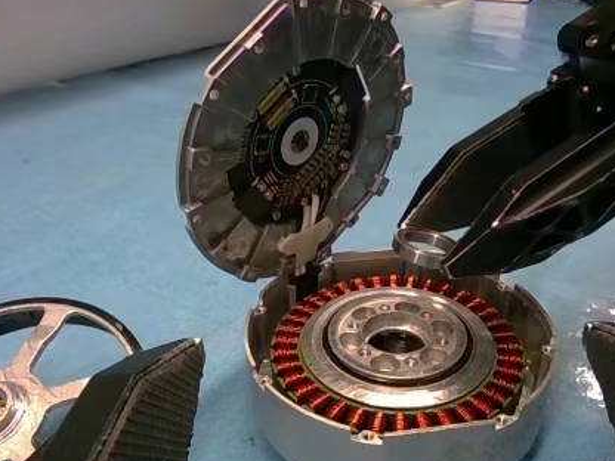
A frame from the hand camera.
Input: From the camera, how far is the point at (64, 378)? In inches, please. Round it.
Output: 8 inches.
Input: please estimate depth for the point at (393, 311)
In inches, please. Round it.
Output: 7 inches.
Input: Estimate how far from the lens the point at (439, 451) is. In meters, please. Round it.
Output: 0.14 meters.
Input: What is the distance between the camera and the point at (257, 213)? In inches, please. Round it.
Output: 7 inches.
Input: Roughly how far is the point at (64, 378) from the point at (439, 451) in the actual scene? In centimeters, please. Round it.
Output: 14 centimeters.
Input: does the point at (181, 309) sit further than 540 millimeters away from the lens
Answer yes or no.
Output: No.
